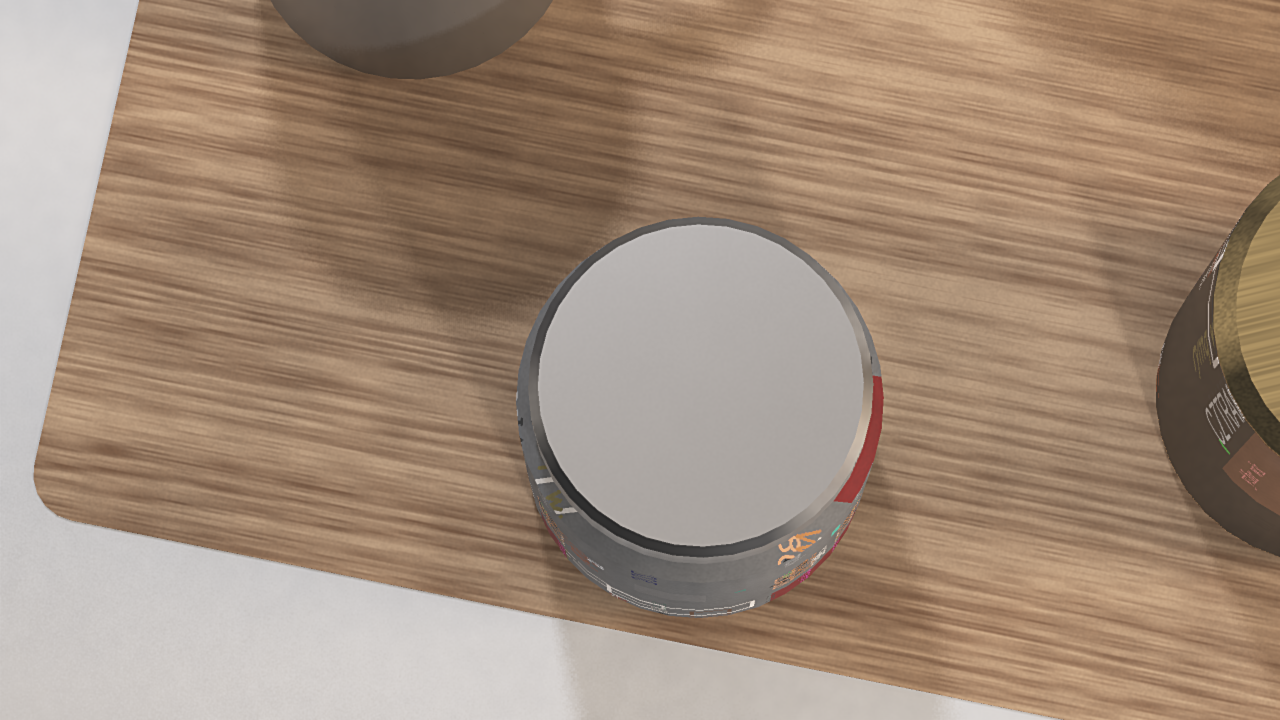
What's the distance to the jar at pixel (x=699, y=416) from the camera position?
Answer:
Roughly 87.7 centimeters
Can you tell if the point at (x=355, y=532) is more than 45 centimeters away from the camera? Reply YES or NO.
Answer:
YES
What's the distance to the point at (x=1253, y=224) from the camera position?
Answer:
Roughly 86.8 centimeters
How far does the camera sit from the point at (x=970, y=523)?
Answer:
Roughly 96.8 centimeters
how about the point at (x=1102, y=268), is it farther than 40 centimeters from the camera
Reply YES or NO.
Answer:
YES
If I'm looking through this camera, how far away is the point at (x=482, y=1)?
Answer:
Roughly 93.4 centimeters
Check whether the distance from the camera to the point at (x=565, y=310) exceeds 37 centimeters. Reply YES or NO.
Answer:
YES
